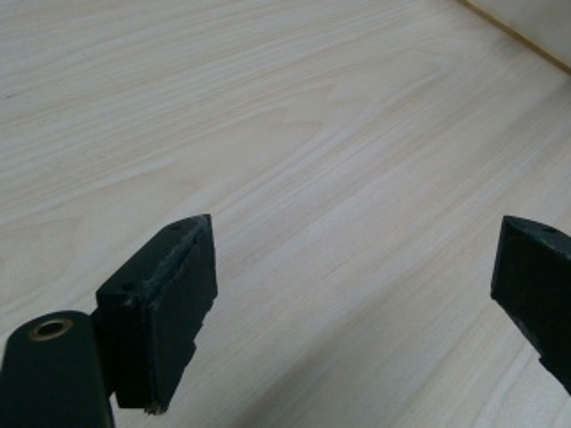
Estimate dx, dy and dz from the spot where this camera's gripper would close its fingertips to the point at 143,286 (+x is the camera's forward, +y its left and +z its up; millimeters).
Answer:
(-43, 44, -5)

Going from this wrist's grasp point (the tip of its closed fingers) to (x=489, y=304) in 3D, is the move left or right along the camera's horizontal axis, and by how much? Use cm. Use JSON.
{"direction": "right", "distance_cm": 7.4}

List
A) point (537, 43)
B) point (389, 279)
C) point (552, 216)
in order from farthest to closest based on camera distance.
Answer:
point (537, 43) → point (552, 216) → point (389, 279)

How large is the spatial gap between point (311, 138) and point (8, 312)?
0.159 m

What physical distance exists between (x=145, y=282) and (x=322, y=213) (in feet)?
0.428

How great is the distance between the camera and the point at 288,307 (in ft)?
0.539

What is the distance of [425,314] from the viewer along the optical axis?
166mm

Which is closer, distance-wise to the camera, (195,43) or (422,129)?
(422,129)

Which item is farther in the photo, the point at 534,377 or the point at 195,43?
the point at 195,43

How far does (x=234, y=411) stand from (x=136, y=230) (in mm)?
88

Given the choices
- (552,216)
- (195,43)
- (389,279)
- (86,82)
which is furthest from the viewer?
(195,43)

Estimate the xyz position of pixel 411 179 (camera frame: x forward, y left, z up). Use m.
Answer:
(0.210, -0.070, 0.019)

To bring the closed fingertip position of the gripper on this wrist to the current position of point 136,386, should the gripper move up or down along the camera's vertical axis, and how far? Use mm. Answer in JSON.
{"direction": "down", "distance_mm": 23}

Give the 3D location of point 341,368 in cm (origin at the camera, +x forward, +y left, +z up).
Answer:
(15.1, -2.3, -6.1)

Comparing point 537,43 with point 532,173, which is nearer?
point 532,173

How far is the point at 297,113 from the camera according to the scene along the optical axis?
0.232 m

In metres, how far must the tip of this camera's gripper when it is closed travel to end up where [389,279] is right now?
0.072

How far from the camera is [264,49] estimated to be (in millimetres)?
265

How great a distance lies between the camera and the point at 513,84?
0.885ft

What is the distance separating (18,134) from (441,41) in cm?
28.5

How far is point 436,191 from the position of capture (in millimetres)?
206

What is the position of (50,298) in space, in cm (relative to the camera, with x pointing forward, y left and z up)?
(16.0, 9.1, -3.3)

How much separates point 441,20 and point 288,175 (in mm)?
218

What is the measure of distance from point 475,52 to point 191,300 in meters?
0.301

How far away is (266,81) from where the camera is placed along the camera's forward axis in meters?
0.246

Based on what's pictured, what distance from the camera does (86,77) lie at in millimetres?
233

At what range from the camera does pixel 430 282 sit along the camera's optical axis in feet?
0.573
